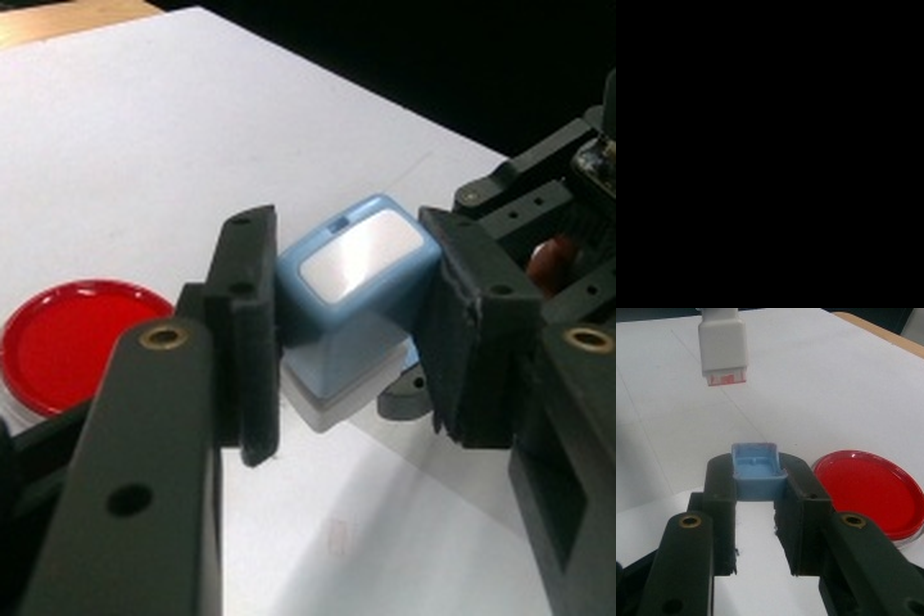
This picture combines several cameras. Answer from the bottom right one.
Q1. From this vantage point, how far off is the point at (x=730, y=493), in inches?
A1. 3.0 inches.

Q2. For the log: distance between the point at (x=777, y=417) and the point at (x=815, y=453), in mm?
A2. 54 millimetres.

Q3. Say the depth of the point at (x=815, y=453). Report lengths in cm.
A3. 24.1 centimetres.

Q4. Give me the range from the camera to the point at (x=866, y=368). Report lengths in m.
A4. 0.369 metres.

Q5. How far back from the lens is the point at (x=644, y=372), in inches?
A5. 11.5 inches.

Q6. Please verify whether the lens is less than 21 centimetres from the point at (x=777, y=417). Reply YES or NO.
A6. NO.

